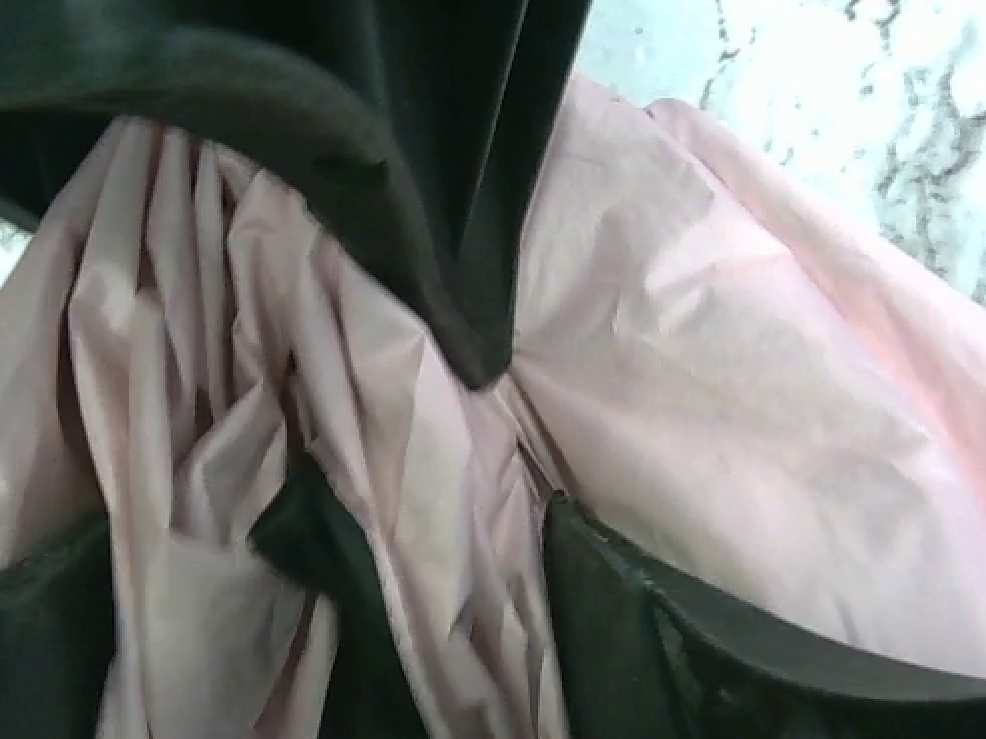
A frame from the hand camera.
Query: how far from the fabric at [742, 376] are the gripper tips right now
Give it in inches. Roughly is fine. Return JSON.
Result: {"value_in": 3}
